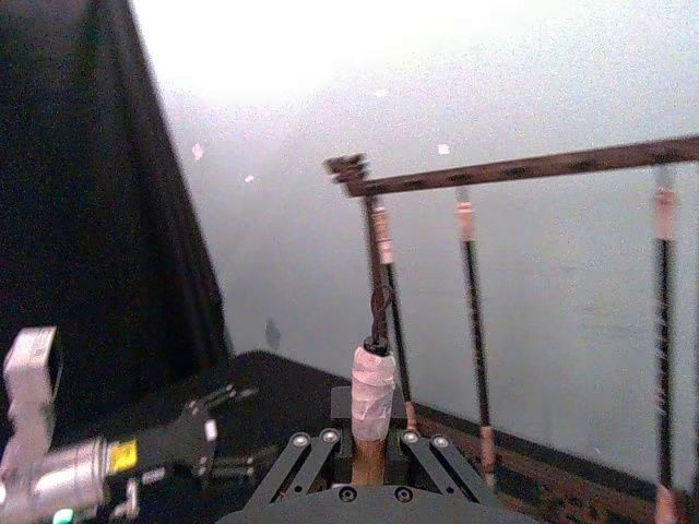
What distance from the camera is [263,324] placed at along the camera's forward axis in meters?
0.933

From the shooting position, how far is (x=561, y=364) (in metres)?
0.471

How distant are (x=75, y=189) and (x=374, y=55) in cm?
69.0

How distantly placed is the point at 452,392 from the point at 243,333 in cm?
57.8

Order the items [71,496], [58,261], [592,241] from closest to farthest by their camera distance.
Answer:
[71,496] < [592,241] < [58,261]

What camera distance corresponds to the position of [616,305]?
16.33 inches

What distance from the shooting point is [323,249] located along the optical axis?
0.714 metres

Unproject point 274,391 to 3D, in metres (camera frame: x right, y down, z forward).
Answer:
(-0.129, 0.230, 0.764)

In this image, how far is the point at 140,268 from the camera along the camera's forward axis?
3.145 feet

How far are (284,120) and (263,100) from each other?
6.2 centimetres

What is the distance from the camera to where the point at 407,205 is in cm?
56.5

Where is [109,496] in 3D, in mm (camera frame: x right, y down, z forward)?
(-212, 209, 380)

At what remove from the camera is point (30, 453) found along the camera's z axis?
1.110 feet

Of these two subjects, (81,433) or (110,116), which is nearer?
(81,433)

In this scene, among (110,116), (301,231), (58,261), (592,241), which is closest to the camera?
(592,241)

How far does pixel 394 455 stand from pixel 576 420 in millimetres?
439

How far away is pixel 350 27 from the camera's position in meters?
0.549

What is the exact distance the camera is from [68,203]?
864 mm

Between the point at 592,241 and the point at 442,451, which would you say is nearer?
the point at 442,451

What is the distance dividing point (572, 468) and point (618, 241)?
0.858 ft

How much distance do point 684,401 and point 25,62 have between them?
3.745 ft

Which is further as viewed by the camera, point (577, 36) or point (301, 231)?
point (301, 231)

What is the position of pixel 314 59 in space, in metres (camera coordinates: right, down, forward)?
(-0.047, -0.289, 0.609)
